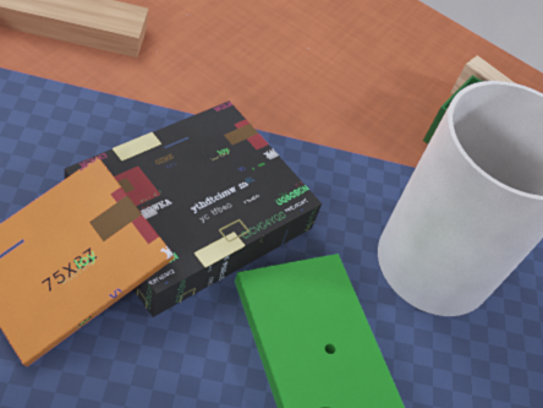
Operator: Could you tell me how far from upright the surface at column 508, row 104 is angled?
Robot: 0 deg
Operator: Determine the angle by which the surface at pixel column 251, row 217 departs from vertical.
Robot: 90 deg
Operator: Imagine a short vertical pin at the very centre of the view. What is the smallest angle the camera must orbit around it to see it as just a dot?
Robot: 39 deg
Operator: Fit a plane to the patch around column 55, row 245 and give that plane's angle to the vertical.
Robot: 69 deg
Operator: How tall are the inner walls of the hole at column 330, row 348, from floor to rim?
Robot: 7 millimeters
